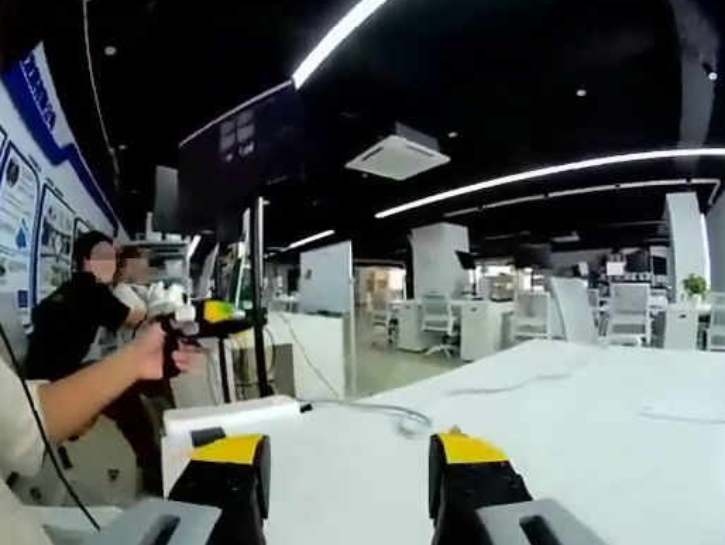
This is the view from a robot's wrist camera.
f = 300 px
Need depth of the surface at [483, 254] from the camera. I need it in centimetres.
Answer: 589.0
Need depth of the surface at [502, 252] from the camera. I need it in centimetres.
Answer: 562.1
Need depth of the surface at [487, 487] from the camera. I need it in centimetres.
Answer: 6.9
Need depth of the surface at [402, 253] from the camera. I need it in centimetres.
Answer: 595.1
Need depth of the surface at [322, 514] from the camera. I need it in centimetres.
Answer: 20.1
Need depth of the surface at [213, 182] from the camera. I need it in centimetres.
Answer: 93.8
